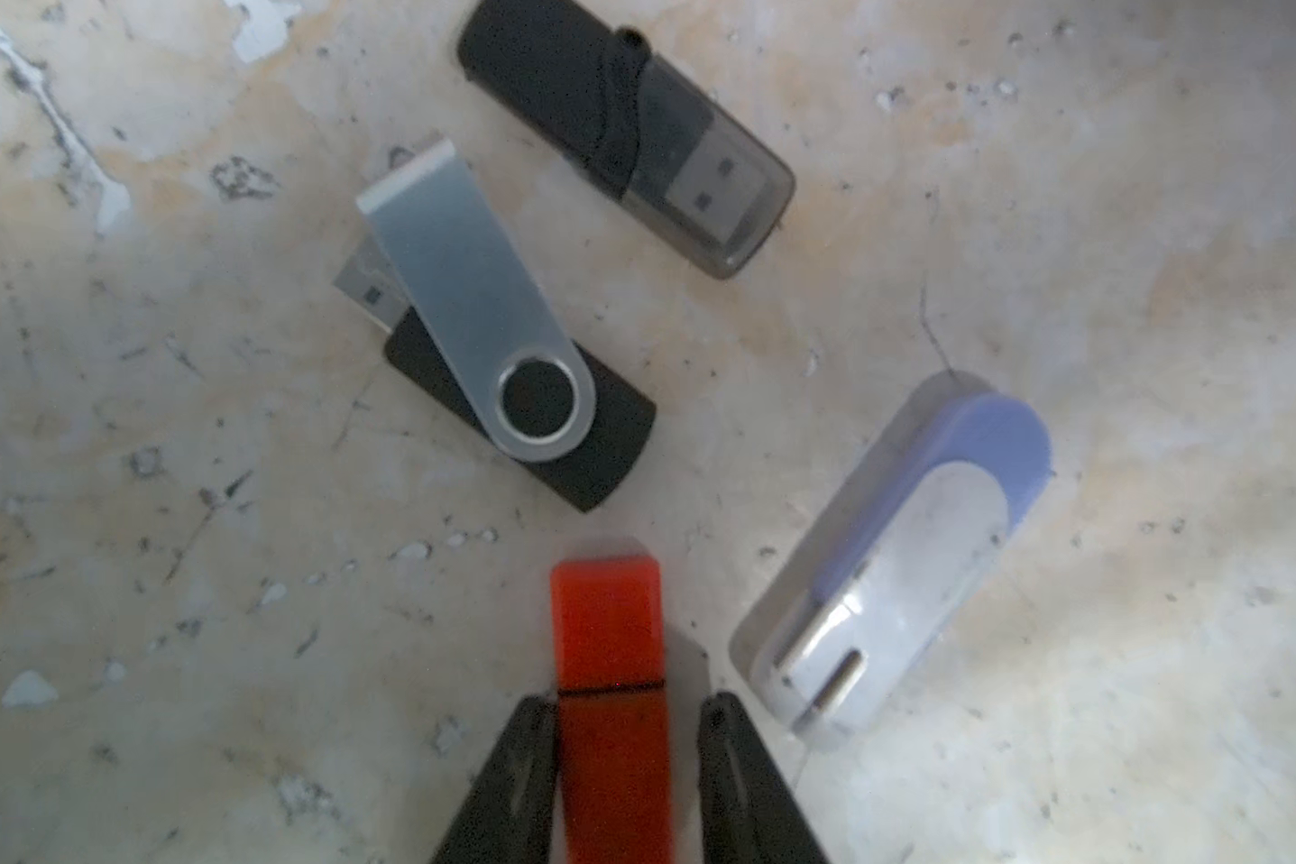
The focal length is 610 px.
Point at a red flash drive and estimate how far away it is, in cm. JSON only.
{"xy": [607, 632], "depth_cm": 8.7}
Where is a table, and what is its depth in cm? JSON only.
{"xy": [80, 492], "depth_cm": 9.0}
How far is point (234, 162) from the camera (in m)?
0.092
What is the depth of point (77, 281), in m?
0.090
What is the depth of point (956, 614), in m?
0.097
